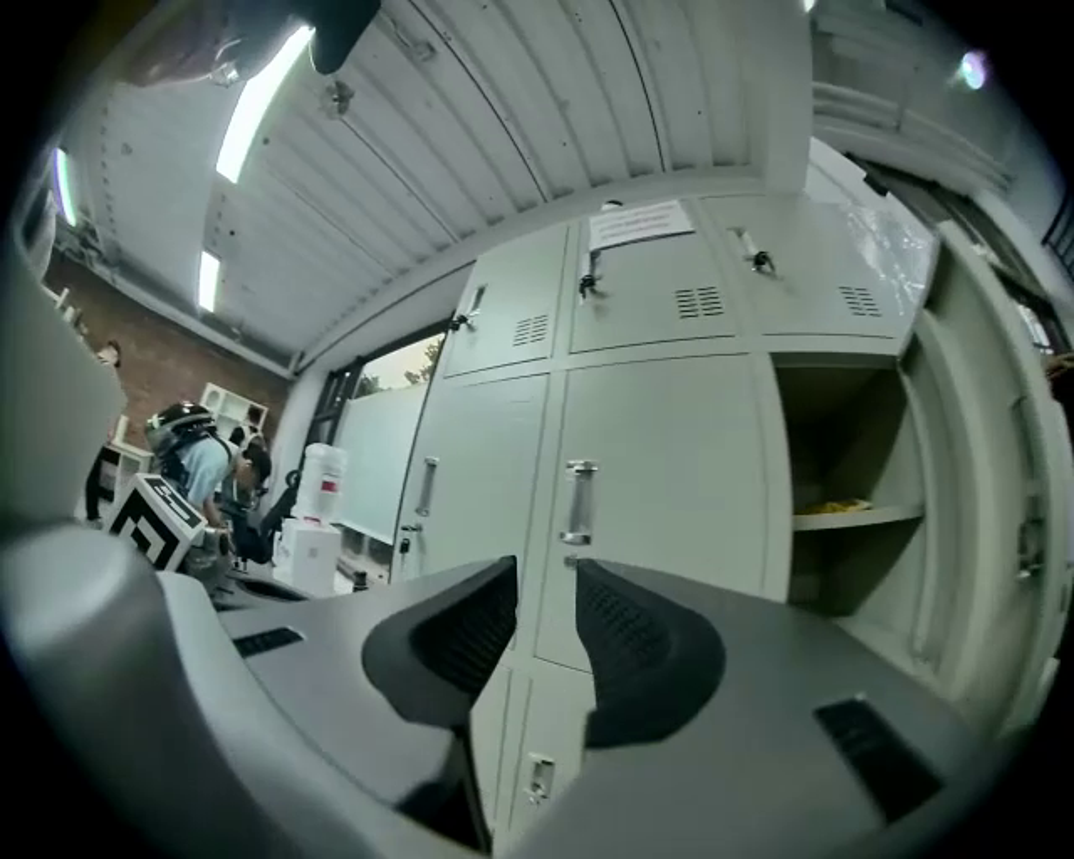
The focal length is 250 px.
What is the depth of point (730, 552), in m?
0.225
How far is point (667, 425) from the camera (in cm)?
30.2
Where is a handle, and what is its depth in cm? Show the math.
Pixel: (579, 536)
Edges: (575, 544), (581, 461)
Apparent span = sqrt((581 - 575)^2 + (544 - 461)^2) = 83 px
Actual span ≈ 11.0 cm
Distance = focal length * actual span / apparent span = 250 * 11.0 / 83 = 33.1 cm
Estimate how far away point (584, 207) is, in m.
1.217
